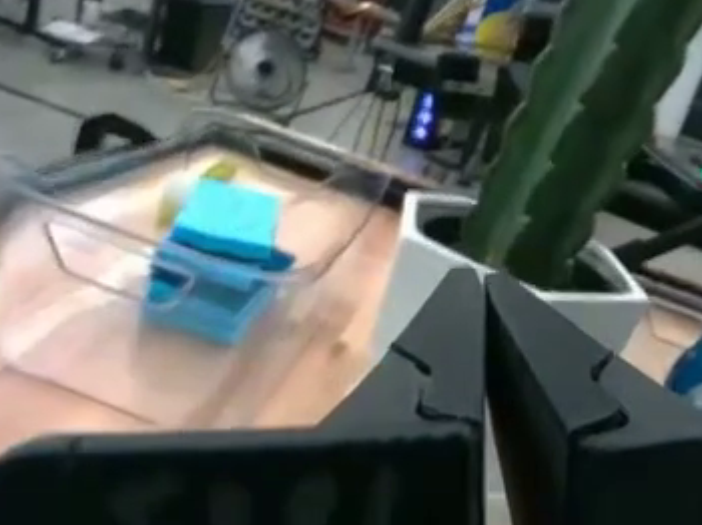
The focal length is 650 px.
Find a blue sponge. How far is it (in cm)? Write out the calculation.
Location: (229, 217)
Endpoints: (181, 208), (276, 232)
Span in the image = √((276 − 181)² + (232 − 208)²) = 98 px
Actual span ≈ 6.5 cm
Depth = focal length × actual span / span in the image = 650 × 6.5 / 98 = 43.1 cm
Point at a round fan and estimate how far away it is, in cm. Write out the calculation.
Location: (265, 69)
Endpoints: (223, 71), (305, 71)
Span in the image = 305 − 223 = 82 px
Actual span ≈ 40.1 cm
Depth = focal length × actual span / span in the image = 650 × 40.1 / 82 = 317.9 cm
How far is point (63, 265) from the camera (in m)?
0.325
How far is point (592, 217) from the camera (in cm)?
32.1
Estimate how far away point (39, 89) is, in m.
2.598
